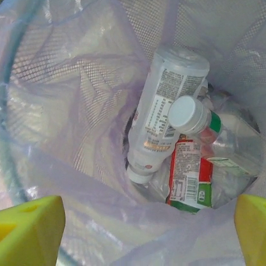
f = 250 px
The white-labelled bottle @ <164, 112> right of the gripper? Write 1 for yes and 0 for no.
1

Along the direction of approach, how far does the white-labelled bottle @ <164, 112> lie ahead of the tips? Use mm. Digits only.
203

